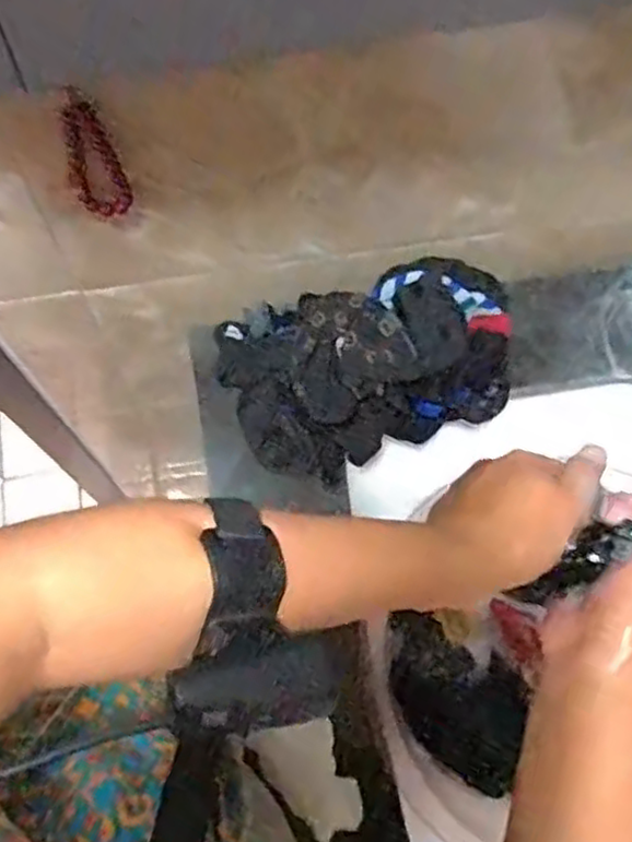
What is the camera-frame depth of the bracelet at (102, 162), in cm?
44.9
